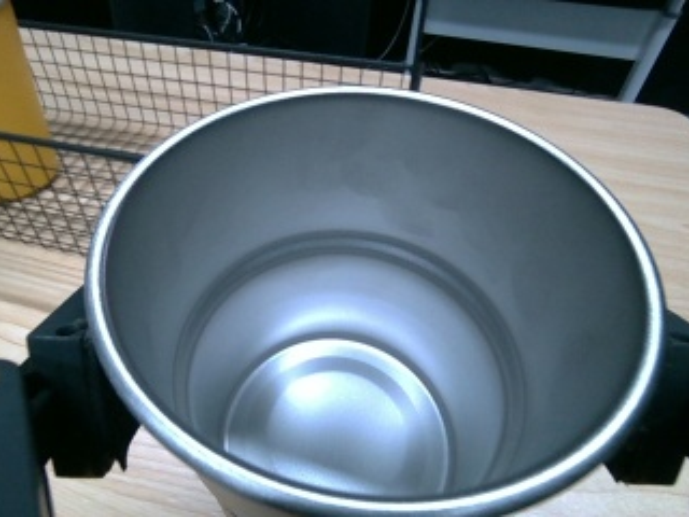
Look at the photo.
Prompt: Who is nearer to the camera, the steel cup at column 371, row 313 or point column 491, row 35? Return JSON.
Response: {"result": "steel cup at column 371, row 313"}

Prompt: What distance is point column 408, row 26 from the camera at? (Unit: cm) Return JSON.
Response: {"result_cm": 192.8}

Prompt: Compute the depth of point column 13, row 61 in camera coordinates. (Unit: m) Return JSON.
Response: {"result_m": 0.251}

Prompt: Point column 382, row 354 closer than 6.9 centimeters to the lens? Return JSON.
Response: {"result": false}

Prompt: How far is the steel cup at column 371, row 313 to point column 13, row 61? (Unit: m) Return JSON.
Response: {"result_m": 0.265}

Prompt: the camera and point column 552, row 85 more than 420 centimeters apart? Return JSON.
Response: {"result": false}

